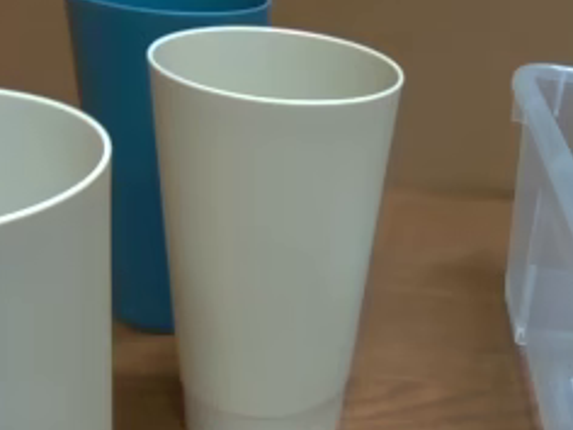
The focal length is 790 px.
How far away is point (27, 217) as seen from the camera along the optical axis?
173 mm

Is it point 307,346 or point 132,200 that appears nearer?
point 307,346

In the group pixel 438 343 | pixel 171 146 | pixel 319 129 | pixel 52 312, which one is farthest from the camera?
pixel 438 343

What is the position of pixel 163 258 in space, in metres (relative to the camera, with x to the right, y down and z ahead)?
(-0.056, 0.022, 0.398)

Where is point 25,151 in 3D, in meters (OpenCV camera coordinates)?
(-0.070, -0.017, 0.239)

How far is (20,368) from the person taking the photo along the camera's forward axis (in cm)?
18.9

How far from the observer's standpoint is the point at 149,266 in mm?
403

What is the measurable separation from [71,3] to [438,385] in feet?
0.786

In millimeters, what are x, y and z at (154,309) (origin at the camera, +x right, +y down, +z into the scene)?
(-65, 48, 418)

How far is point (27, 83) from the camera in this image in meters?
0.632

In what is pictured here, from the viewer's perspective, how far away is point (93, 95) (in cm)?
37.0

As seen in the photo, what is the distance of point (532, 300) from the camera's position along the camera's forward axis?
0.390 meters

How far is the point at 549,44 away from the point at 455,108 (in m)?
0.083

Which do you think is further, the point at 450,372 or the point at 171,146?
the point at 450,372

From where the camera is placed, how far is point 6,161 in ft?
0.793

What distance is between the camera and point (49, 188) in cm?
23.8

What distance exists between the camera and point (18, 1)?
60.6cm

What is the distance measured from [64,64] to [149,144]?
0.286 m

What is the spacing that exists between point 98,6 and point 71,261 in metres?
0.185

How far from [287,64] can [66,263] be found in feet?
0.558

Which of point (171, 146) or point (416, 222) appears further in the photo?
point (416, 222)

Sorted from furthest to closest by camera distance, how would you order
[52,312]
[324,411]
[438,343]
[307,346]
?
[438,343], [324,411], [307,346], [52,312]

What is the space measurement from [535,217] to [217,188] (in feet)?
0.583
